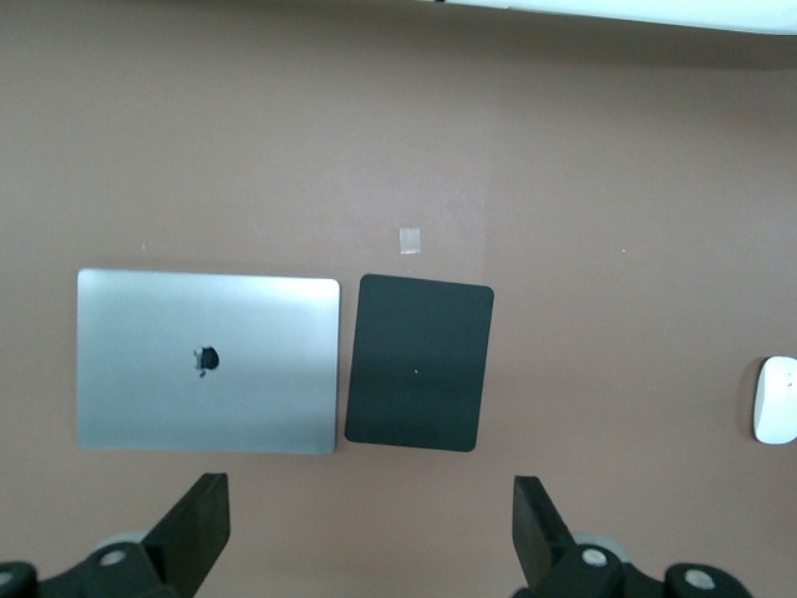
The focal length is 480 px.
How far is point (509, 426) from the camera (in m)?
0.599
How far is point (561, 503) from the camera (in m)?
0.608
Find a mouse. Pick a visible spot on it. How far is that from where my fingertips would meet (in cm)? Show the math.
Where the fingertips would meet: pixel (372, 486), depth ≈ 16.4 cm
Mouse: pixel (775, 400), depth ≈ 59.7 cm
Forward = object depth - fingertip depth = 59.7 - 16.4 = 43.3 cm
Right of the fingertips ≈ 47.5 cm
Down from the fingertips ≈ 5.8 cm
Distance = √(forward² + right² + down²) = √(43.3² + 47.5² + 5.8²) = 64.5 cm
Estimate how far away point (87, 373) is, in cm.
56.1
